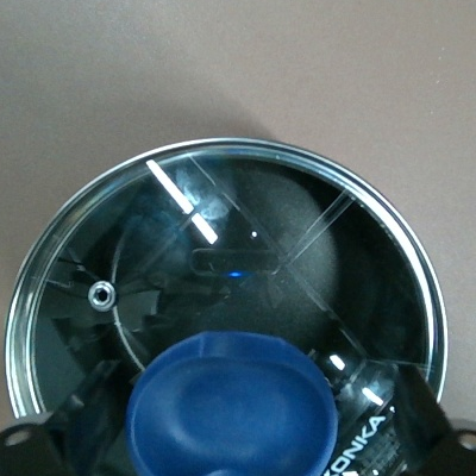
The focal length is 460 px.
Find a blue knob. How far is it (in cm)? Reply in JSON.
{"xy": [232, 414], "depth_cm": 13.8}
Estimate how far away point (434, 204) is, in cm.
26.6
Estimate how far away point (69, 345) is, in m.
0.195
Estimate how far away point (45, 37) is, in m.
0.237
